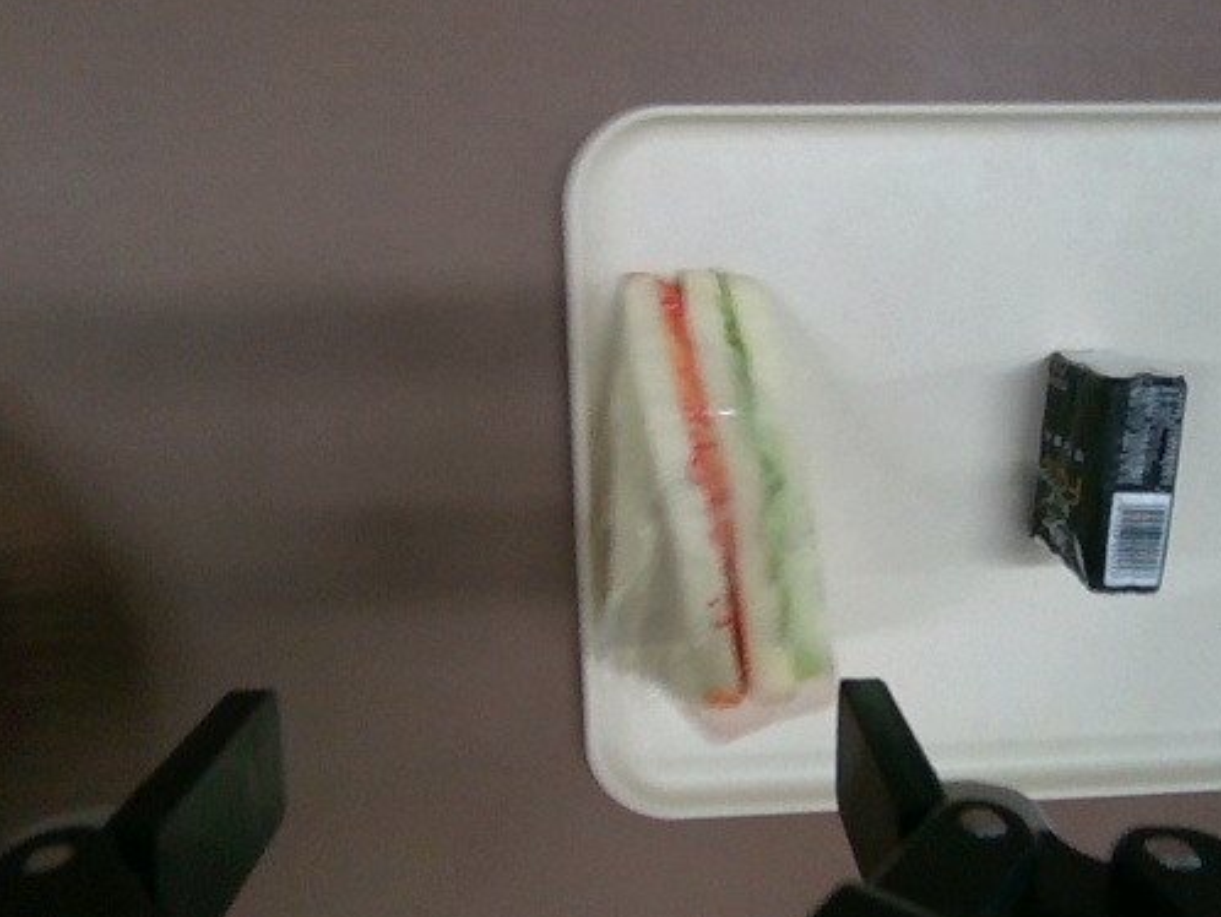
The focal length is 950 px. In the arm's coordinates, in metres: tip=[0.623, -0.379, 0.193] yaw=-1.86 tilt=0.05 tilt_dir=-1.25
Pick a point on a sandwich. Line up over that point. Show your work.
Sandwich: at (712, 489)
Spot straight below the gripper: (634, 473)
Offset right in the image ≈ 0.024 m
Offset up in the image ≈ 0.001 m
Image right, in the arm's axes = (cos(yaw), sin(yaw)) = (cos(-1.86), sin(-1.86)) = (-0.285, -0.958)
Image up, in the arm's axes = (-sin(yaw), cos(yaw)) = (0.958, -0.285)
Move = offset right × image right + offset up × image up = 0.024 × (-0.285, -0.958) + 0.001 × (0.958, -0.285) = (-0.006, -0.023) m
Goal = tip + move = (0.623, -0.379) + (-0.006, -0.023) = (0.617, -0.402) m
Length of the move = √((-0.006)² + (-0.023)²) = 0.024 m
Lined up before the move (within 0.02 m)? 0.024 ≥ 0.02, so no
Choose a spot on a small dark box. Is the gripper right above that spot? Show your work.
Small dark box: at (1109, 469)
Spot straight below the gripper: (634, 473)
Offset right in the image ≈ 0.151 m
Offset up in the image ≈ 0.003 m
Image right, in the arm's axes = (cos(yaw), sin(yaw)) = (cos(-1.86), sin(-1.86)) = (-0.285, -0.958)
Image up, in the arm's axes = (-sin(yaw), cos(yaw)) = (0.958, -0.285)
Move = offset right × image right + offset up × image up = 0.151 × (-0.285, -0.958) + 0.003 × (0.958, -0.285) = (-0.040, -0.146) m
Goal = tip + move = (0.623, -0.379) + (-0.040, -0.146) = (0.583, -0.525) m
Length of the move = √((-0.040)² + (-0.146)²) = 0.151 m
Lined up (within 0.02 m)? 0.151 ≥ 0.02, so no
